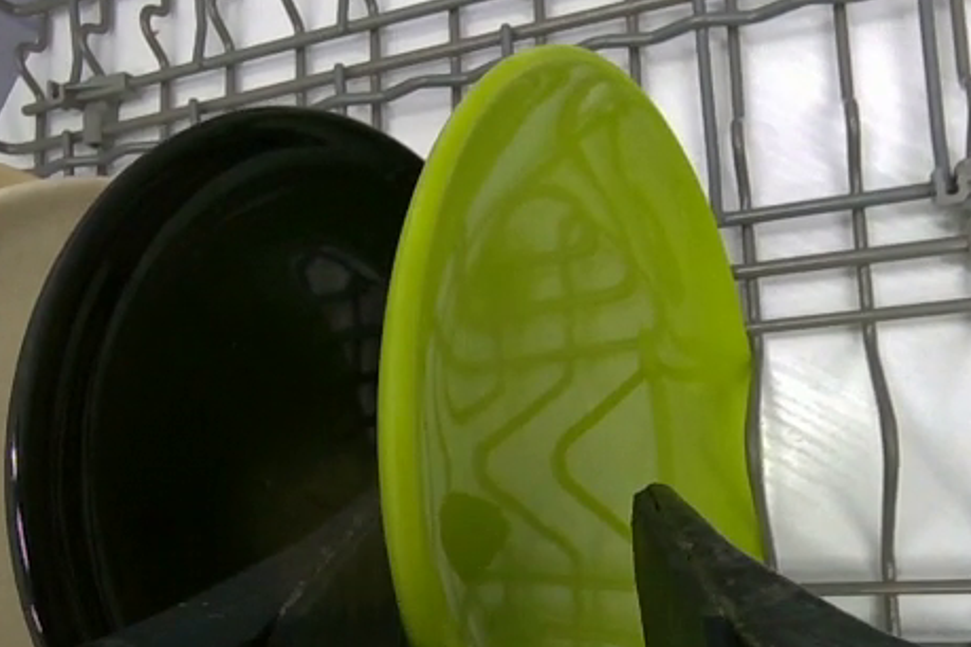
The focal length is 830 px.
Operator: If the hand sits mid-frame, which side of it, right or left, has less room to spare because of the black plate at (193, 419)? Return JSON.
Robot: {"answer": "left"}
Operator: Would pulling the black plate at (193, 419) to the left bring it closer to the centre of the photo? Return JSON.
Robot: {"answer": "no"}
